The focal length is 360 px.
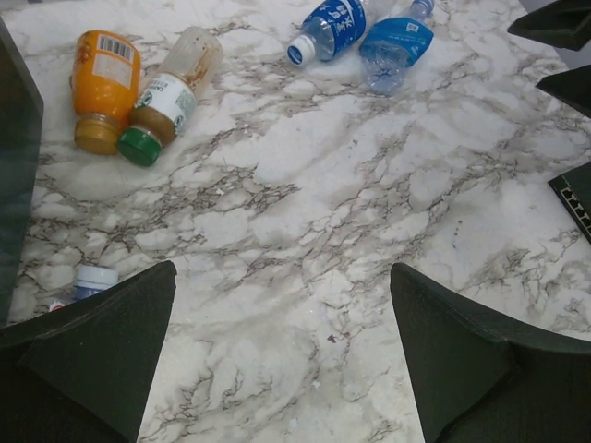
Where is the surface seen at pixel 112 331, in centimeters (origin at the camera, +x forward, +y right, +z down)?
(9.9, -5.2, 2.9)

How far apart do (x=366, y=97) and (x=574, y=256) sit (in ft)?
1.151

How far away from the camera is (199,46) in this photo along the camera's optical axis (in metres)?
0.399

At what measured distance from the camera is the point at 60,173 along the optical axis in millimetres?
368

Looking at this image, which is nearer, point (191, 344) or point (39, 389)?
point (39, 389)

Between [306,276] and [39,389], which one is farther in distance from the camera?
[306,276]

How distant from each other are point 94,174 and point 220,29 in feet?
0.855

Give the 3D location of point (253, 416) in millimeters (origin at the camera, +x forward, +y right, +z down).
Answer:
(328, -41, 174)

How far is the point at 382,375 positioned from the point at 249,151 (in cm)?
28.4

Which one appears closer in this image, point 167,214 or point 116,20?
point 167,214

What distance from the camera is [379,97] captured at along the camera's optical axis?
50.0 cm

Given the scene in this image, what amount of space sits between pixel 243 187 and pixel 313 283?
132 millimetres

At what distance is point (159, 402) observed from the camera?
31.6cm

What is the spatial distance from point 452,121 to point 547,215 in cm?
18.3

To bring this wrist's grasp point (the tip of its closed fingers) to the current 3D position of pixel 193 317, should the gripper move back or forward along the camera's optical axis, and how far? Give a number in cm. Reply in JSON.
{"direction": "forward", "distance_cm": 19.8}

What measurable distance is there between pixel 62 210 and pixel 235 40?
0.305 meters

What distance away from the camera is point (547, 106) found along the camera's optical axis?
57.3 centimetres

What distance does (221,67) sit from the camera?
46.0 centimetres

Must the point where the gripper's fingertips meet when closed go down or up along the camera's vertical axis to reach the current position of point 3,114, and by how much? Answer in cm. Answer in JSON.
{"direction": "up", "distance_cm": 10.7}

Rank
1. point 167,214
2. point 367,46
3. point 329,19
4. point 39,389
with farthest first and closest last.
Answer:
point 367,46 → point 329,19 → point 167,214 → point 39,389

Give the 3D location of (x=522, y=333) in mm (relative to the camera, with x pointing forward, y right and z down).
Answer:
(76, 48, 23)

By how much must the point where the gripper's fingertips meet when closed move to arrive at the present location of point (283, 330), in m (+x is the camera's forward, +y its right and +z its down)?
(0.212, -0.009, 0.086)

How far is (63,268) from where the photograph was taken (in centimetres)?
33.7

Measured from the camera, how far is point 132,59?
1.248ft

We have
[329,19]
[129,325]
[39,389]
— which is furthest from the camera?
[329,19]

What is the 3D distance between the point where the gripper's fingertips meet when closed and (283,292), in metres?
0.231

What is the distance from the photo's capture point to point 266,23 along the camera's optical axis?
1.655ft
